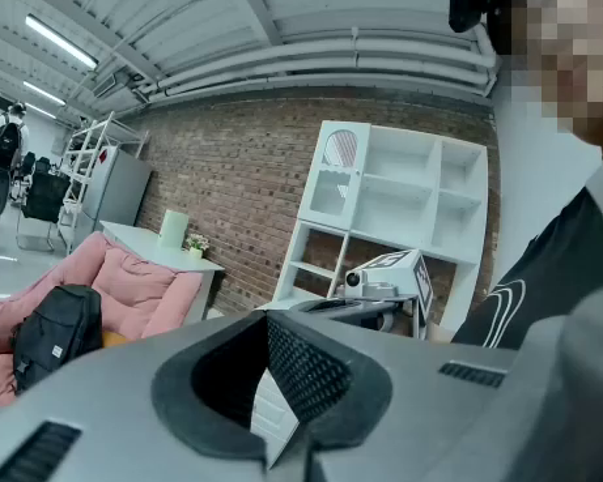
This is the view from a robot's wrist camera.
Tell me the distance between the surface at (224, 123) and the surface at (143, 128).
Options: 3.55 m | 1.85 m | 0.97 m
1.85 m
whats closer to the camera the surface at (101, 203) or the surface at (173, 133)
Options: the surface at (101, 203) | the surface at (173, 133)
the surface at (101, 203)
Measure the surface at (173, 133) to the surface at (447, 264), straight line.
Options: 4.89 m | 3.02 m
3.02 m
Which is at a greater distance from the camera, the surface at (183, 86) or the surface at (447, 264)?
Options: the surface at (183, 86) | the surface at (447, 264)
the surface at (183, 86)
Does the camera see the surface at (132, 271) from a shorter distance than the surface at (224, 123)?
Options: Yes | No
Yes
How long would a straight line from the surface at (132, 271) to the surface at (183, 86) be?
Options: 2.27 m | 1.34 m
2.27 m
